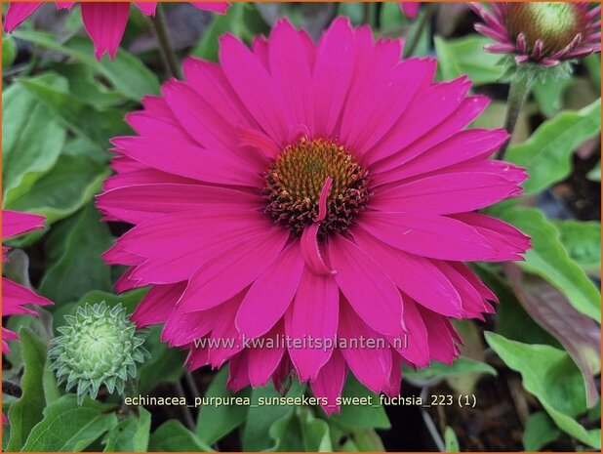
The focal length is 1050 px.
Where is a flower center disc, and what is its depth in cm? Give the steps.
Pixel: (308, 184)
Edge pixels: (263, 188), (367, 184)
Span in the image = sqrt((367 - 263)^2 + (188 - 184)^2) = 104 px
Real span: about 2.4 cm
Distance from the camera = focal length * real span / span in the image = 1050 * 2.4 / 104 = 24.2 cm
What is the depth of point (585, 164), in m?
0.346
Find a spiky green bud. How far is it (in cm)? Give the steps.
Pixel: (98, 350)
Edge pixels: (59, 383), (132, 322)
Span in the image = sqrt((132 - 59)^2 + (383 - 322)^2) = 95 px
Real span: about 2.0 cm
Distance from the camera = focal length * real span / span in the image = 1050 * 2.0 / 95 = 22.1 cm
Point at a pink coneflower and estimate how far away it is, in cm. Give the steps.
Pixel: (311, 209)
Edge pixels: (98, 203), (528, 241)
Span in the image = sqrt((528 - 98)^2 + (241 - 203)^2) = 432 px
Real span: about 9.5 cm
Distance from the camera = focal length * real span / span in the image = 1050 * 9.5 / 432 = 23.1 cm
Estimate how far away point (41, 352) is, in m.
0.238
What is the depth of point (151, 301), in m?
0.224
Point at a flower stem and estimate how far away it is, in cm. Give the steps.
Pixel: (515, 105)
Edge pixels: (500, 158), (524, 75)
Span in the image = sqrt((524 - 500)^2 + (158 - 75)^2) = 86 px
Real span: about 2.1 cm
Distance from the camera = focal length * real span / span in the image = 1050 * 2.1 / 86 = 25.6 cm
